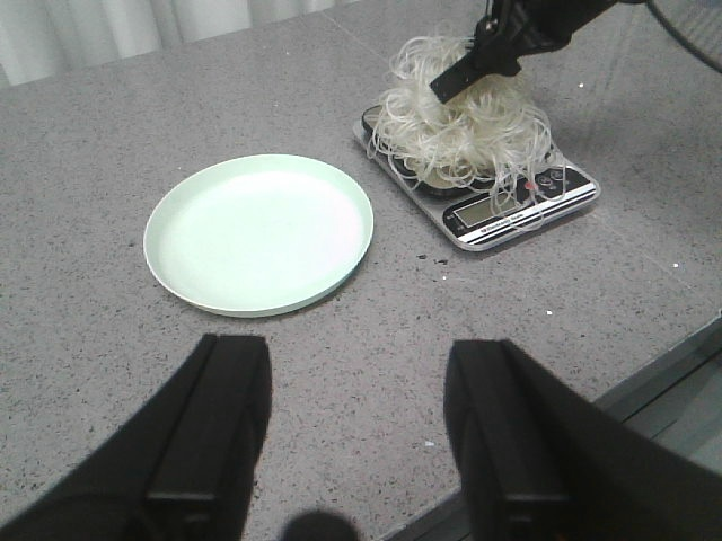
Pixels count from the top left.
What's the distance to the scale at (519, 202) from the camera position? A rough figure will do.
46 cm

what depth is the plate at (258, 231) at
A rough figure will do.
46 cm

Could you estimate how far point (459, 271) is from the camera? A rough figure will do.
44 cm

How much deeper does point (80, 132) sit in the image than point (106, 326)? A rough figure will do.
18 cm

